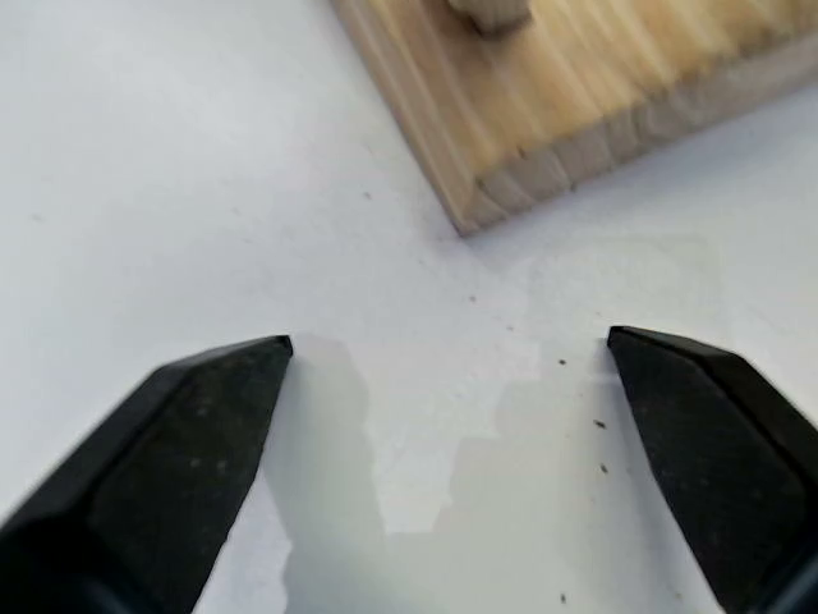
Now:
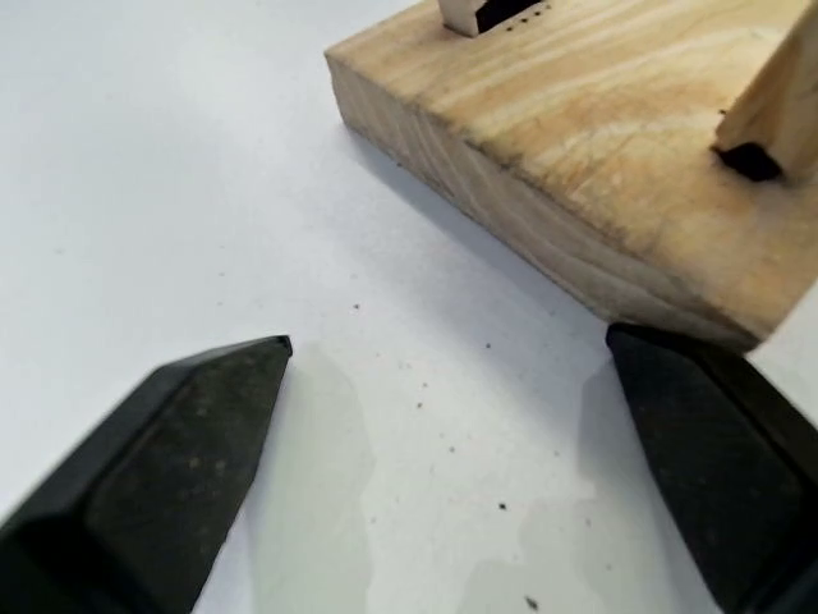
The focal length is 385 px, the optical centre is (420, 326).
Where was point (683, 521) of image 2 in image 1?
on the gripper
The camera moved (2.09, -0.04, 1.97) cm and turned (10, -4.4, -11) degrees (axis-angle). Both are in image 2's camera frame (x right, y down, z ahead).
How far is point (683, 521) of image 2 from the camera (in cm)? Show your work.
Match in image 1: it moves with the camera, so can't triangulate
Depth ≈ 6.8 cm
